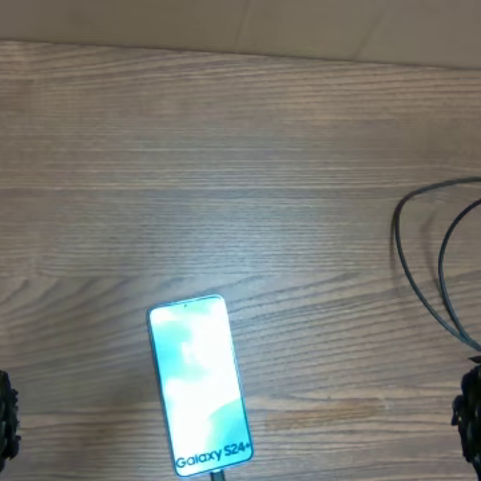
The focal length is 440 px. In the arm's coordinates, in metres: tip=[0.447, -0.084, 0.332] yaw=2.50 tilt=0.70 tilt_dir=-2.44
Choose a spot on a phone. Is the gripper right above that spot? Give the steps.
Phone: pixel (190, 325)
Going straight down, the gripper lands at: (158, 351)
Error right in the picture ≈ 0.030 m
Error up in the picture ≈ 0.025 m
Picture right, in the arm's axes = (cos(yaw), sin(yaw)) = (cos(2.50), sin(2.50)) = (-0.801, 0.598)
Picture up, in the arm's axes = (-sin(yaw), cos(yaw)) = (-0.598, -0.801)
Move = error right × picture right + error up × picture up = 0.030 × (-0.801, 0.598) + 0.025 × (-0.598, -0.801) = (-0.039, -0.002) m
Target = tip + move = (0.447, -0.084) + (-0.039, -0.002) = (0.408, -0.086) m
Distance to move = √((-0.039)² + (-0.002)²) = 0.039 m
Lined up (within 0.02 m)? 0.039 ≥ 0.02, so no
